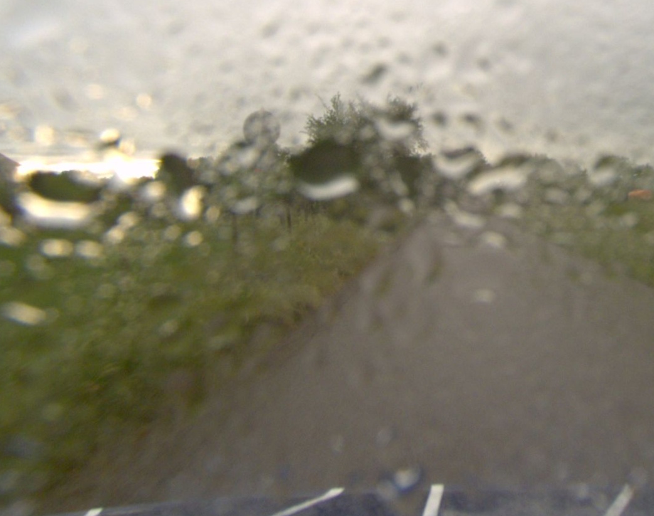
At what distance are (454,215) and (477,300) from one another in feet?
107

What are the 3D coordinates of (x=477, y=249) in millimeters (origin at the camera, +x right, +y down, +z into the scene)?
(4701, -226, 16814)

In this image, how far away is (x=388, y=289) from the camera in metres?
10.4

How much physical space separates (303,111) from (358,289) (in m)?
20.9

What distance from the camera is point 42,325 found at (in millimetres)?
5921

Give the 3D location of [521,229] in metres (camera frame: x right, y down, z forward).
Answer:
(9.40, -1.31, 25.85)

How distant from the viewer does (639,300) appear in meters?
8.20

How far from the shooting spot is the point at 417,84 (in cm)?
3472

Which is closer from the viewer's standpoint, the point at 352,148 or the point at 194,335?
the point at 194,335

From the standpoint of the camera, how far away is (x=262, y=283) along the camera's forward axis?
10143 millimetres

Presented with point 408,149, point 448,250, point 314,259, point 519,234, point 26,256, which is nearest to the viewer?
point 314,259

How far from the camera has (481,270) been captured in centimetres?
1221

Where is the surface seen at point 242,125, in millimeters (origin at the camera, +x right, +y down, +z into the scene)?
(-1181, -2068, 9132)

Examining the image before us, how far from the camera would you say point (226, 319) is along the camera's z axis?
6.32m

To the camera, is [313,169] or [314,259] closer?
[314,259]

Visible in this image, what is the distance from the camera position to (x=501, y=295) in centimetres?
920

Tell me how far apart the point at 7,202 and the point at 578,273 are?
45.9 metres

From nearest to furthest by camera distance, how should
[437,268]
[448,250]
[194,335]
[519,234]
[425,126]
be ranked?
[194,335] → [437,268] → [448,250] → [519,234] → [425,126]

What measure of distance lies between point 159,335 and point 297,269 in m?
5.40

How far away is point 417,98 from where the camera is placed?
3471cm

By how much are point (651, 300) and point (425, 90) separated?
95.0ft

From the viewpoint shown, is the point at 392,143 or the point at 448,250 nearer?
the point at 448,250

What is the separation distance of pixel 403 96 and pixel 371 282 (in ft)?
79.3
